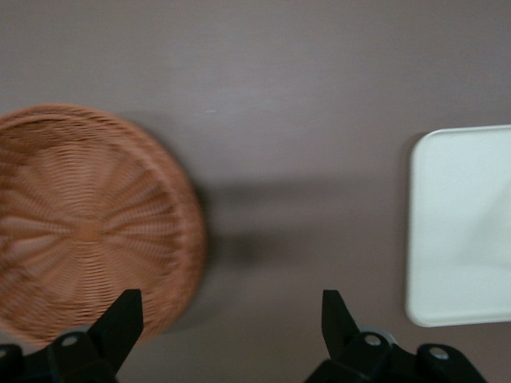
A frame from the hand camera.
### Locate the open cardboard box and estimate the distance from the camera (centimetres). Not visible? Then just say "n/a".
n/a

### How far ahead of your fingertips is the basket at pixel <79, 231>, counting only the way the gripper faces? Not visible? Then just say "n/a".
Roughly 22.2 cm.

